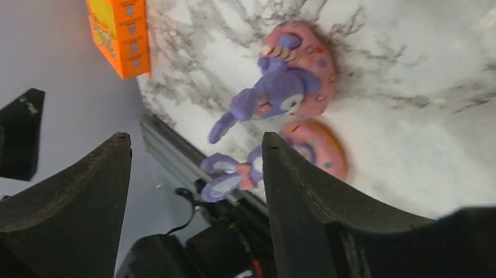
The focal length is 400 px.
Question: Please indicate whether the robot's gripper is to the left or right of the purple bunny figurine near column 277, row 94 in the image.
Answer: Left.

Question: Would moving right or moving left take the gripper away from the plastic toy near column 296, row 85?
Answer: Left.

